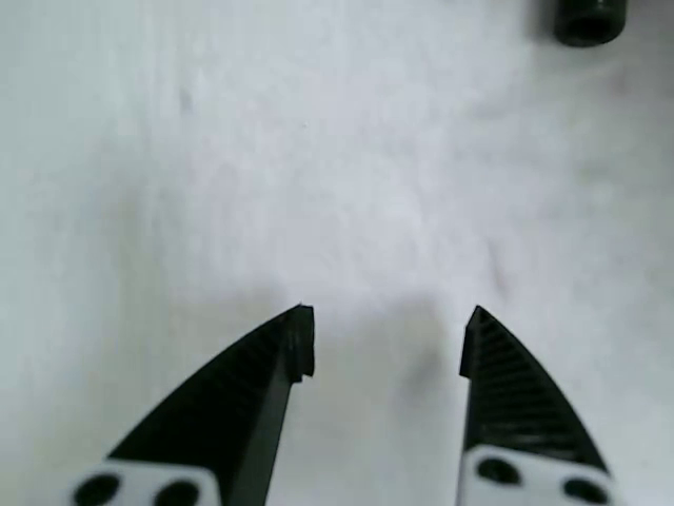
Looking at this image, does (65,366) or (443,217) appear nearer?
(443,217)

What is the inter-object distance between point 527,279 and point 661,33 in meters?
0.082

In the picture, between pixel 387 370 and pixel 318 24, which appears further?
pixel 318 24

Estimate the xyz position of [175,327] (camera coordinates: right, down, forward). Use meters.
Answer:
(-0.053, 0.025, 0.156)

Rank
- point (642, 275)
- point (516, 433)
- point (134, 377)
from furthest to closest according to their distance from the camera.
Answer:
point (134, 377), point (642, 275), point (516, 433)

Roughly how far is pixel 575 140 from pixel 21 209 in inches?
7.56

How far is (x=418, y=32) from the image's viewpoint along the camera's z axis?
6.06 inches

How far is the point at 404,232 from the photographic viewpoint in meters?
0.144

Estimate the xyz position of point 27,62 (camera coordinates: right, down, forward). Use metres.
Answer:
(-0.124, -0.076, 0.191)

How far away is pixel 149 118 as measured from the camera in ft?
0.566

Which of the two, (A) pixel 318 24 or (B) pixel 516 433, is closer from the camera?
(B) pixel 516 433

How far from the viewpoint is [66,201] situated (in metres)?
0.175

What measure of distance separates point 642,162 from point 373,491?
0.117 meters

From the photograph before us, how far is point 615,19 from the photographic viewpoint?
0.422 feet

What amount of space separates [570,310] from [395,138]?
0.233 feet

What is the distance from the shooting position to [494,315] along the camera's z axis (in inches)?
5.26

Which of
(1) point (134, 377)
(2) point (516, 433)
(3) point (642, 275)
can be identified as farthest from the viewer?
(1) point (134, 377)

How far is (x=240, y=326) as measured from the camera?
0.151 m

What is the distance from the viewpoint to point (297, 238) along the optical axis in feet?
0.497

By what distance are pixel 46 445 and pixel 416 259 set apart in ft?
0.451

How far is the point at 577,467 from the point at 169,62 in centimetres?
17.4

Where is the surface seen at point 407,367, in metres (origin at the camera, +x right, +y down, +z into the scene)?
(0.020, 0.033, 0.137)

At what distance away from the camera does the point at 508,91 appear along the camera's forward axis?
0.144 m
